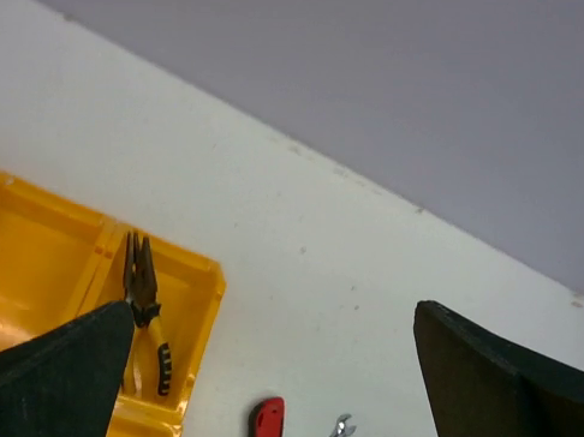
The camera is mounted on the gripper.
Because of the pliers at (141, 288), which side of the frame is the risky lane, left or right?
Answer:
left
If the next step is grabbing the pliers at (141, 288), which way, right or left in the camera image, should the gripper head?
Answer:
left
